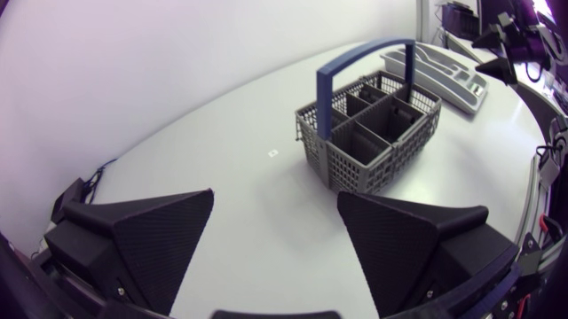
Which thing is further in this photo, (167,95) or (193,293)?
(167,95)

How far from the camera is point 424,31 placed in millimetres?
689

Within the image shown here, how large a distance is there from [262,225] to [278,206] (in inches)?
1.71

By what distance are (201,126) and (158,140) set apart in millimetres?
173

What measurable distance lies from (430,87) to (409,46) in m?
0.290

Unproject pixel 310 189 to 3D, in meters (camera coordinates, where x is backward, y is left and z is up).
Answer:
(-0.339, -0.060, -0.077)

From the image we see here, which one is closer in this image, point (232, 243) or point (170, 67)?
point (232, 243)

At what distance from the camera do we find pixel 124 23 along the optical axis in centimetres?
39.0

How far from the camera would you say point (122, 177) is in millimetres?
497

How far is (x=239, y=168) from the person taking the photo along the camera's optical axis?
16.29 inches

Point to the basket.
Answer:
[373, 133]

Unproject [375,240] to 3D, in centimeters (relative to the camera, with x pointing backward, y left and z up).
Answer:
(-6.8, -4.1, -3.9)

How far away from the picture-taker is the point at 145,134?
24.33 inches

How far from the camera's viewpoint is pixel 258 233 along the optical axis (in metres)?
0.300

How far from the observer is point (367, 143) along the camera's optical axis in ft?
0.887

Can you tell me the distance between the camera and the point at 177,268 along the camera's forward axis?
64 millimetres

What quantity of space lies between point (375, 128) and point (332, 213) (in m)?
0.159

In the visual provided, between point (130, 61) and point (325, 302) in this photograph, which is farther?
point (130, 61)
